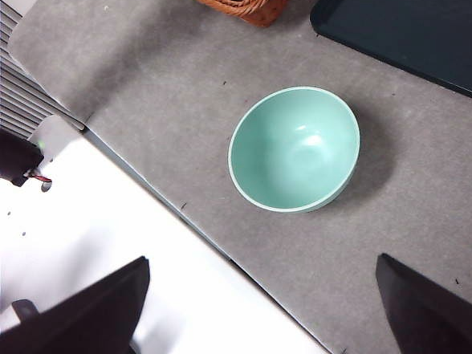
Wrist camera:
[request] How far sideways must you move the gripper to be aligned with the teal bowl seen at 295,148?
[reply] 1.3 inches to the right
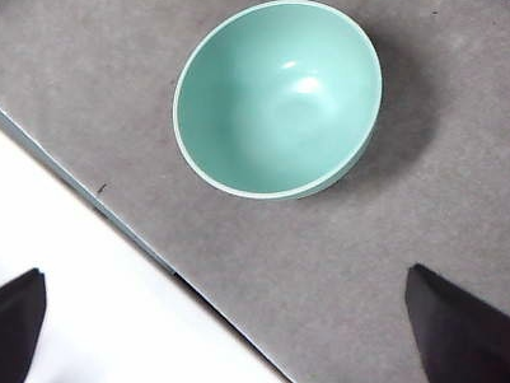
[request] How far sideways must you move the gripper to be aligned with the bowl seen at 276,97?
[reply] 1.3 inches to the right
